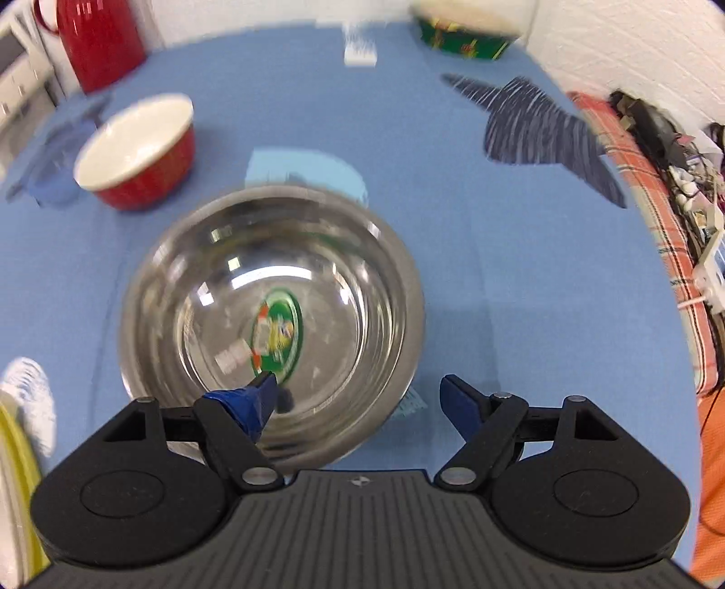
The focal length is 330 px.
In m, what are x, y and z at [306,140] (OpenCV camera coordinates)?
(-0.046, -0.129, 0.259)

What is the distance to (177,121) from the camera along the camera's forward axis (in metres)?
0.218

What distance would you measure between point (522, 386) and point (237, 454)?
0.163 metres

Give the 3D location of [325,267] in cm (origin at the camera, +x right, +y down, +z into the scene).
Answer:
(-1.8, -1.4, 16.1)

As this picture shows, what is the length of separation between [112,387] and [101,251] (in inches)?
4.53

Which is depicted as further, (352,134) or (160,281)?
(352,134)

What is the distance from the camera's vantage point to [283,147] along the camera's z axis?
0.837 ft

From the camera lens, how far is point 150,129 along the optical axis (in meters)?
0.223

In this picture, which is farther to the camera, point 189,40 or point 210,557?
point 189,40

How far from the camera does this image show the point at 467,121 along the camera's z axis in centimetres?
27.9

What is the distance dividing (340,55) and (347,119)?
0.160m

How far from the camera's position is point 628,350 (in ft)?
0.592

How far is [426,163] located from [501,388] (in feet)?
0.574

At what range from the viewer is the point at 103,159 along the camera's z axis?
7.99 inches

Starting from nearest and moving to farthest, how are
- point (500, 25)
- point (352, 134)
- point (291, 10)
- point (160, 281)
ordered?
point (160, 281), point (352, 134), point (500, 25), point (291, 10)

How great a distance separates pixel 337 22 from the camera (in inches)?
16.44

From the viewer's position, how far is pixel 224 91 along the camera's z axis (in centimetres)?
30.6

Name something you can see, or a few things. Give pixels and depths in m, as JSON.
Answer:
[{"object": "steel bowl", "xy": [272, 290], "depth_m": 0.160}, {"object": "blue tablecloth", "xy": [499, 272], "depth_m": 0.205}]
